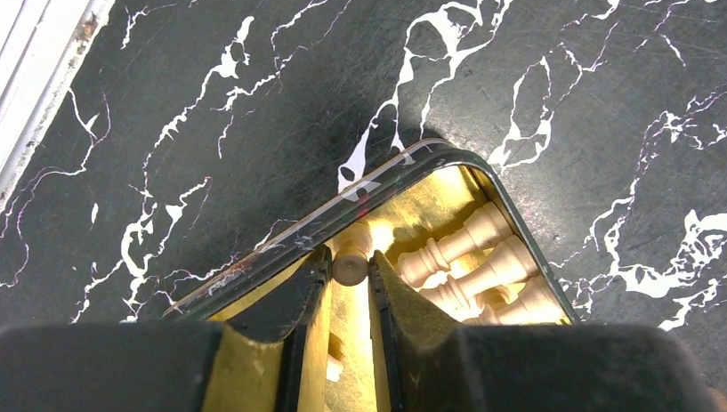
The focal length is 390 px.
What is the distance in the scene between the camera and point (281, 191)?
0.558ft

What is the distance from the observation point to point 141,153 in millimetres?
168

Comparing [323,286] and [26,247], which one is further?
[26,247]

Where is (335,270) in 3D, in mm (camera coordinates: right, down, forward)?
(-10, 22, 133)

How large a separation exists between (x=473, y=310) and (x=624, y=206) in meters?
0.08

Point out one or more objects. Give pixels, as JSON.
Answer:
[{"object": "shiny gold rectangular tray", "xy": [376, 181]}]

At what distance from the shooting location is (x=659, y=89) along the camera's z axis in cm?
15.3

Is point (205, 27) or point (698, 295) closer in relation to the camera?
point (205, 27)

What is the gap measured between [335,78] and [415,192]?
57 millimetres

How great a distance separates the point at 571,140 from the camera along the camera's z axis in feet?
0.52

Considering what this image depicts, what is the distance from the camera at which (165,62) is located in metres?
0.16

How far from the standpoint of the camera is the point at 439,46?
0.499ft

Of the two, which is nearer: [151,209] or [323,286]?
[323,286]

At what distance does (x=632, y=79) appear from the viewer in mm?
153

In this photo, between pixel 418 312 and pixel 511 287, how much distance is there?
6.9cm

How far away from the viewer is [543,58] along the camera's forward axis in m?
0.15

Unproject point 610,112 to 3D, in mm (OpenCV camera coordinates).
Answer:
(100, -38, 156)

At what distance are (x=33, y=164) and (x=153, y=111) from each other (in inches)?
2.58
